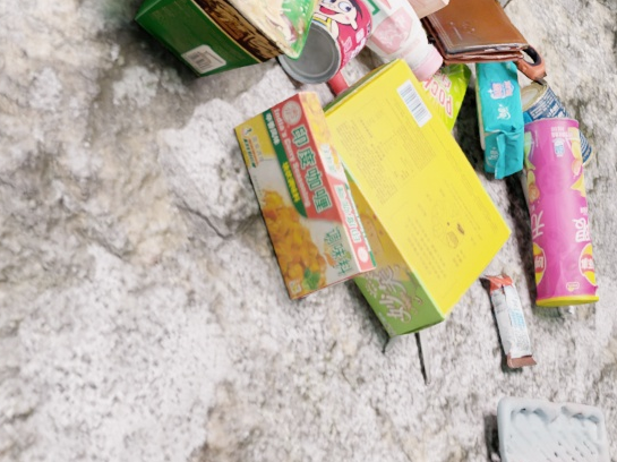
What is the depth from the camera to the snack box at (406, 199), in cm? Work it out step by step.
Edge pixels: (337, 97), (453, 306)
Actual size parallel to the image plane ≈ 22.1 cm
Size in pixels = √((453 − 337)² + (306 − 97)²) = 239 px
Focal length ≈ 1040 px
Depth = focal length × actual size / size in pixels = 1040 × 22.1 / 239 = 96.2 cm
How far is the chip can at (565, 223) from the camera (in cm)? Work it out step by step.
Edge pixels: (547, 118), (568, 305)
Actual size parallel to the image plane ≈ 21.8 cm
Size in pixels = √((568 − 547)² + (305 − 118)²) = 188 px
Depth = focal length × actual size / size in pixels = 1040 × 21.8 / 188 = 120.6 cm
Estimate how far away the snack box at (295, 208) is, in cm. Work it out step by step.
Edge pixels: (274, 104), (335, 284)
Actual size parallel to the image plane ≈ 15.7 cm
Size in pixels = √((335 − 274)² + (284 − 104)²) = 190 px
Depth = focal length × actual size / size in pixels = 1040 × 15.7 / 190 = 85.9 cm
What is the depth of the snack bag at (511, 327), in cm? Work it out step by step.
Edge pixels: (496, 275), (524, 367)
Actual size parallel to the image plane ≈ 10.2 cm
Size in pixels = √((524 − 496)² + (367 − 275)²) = 96 px
Depth = focal length × actual size / size in pixels = 1040 × 10.2 / 96 = 110.5 cm
